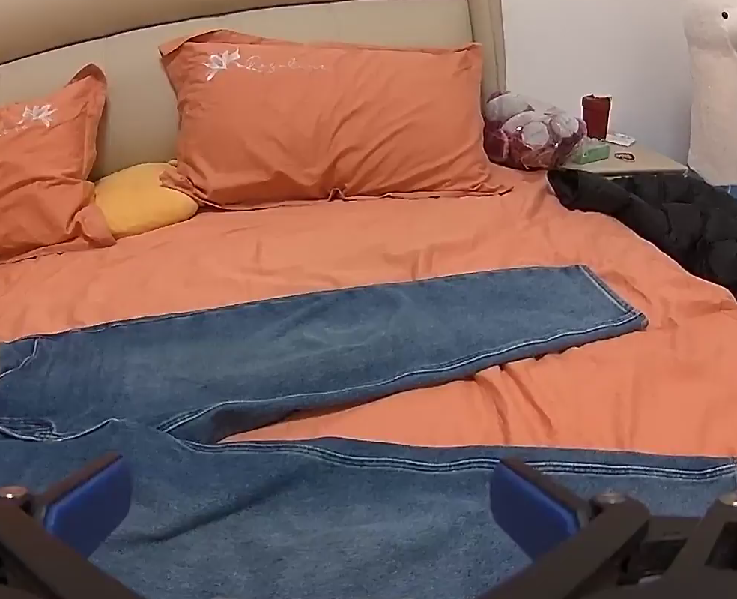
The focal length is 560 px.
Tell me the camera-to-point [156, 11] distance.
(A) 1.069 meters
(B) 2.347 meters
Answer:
(A)
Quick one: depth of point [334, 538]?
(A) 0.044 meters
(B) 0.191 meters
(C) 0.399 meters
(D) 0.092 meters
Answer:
(C)
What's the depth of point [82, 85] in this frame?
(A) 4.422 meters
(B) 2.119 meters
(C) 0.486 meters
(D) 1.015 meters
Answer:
(D)
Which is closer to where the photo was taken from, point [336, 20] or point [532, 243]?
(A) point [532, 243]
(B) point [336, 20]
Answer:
(A)
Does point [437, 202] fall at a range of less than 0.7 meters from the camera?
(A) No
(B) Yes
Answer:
(A)
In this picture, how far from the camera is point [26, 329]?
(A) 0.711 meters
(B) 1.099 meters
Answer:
(A)
